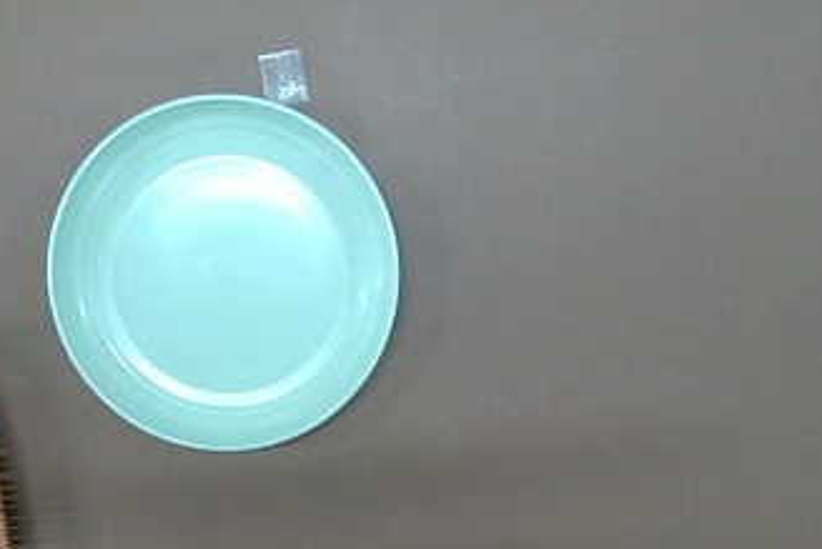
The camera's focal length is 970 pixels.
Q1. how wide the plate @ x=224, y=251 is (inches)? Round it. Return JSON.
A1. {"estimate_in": 8}

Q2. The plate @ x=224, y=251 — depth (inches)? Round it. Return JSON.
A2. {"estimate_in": 22}

